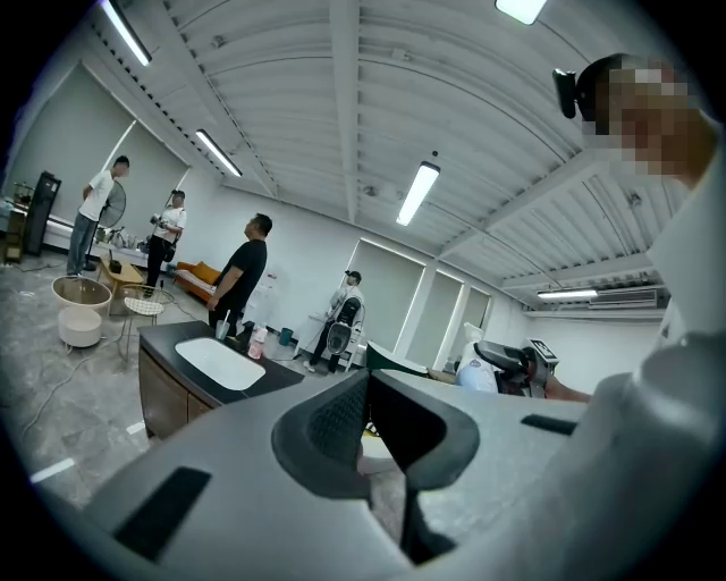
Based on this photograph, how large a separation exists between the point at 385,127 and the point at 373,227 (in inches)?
78.65

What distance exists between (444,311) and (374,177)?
9.571 feet

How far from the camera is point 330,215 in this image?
3250 millimetres

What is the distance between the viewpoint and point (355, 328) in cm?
271.3

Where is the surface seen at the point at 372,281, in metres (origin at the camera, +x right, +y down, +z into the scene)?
(0.137, -0.106, 3.464)

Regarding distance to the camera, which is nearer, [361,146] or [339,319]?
[361,146]

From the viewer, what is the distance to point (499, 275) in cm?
316.2

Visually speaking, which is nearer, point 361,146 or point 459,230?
point 361,146

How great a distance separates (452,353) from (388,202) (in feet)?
10.94

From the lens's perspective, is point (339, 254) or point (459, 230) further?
point (339, 254)

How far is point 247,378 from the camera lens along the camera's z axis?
63.4 cm

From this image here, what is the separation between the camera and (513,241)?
200.4 centimetres

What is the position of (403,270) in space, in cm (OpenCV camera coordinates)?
(78.3, -34.8, 354.0)

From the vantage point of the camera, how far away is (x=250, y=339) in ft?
2.87

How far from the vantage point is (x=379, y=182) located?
6.176ft

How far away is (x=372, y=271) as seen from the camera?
348.2 cm

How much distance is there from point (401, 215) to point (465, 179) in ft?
2.93

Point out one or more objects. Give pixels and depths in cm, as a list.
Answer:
- counter [272, 380]: 71.7 cm
